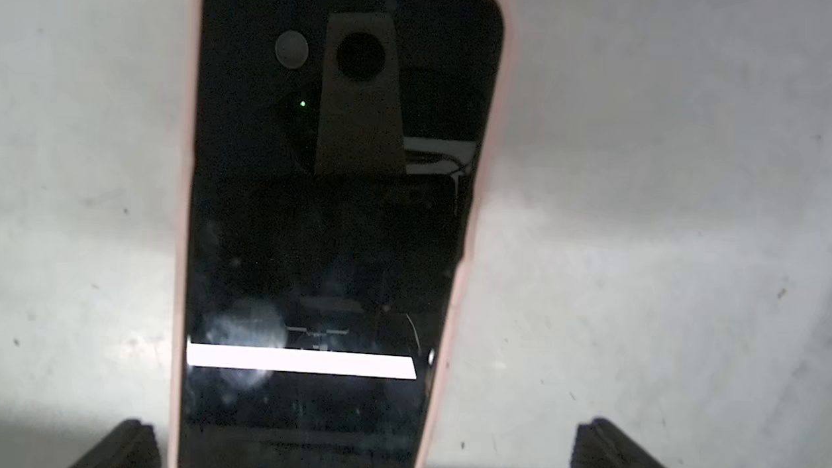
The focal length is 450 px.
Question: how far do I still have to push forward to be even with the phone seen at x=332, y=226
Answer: 3.7 cm

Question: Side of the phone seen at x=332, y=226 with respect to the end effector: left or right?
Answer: left

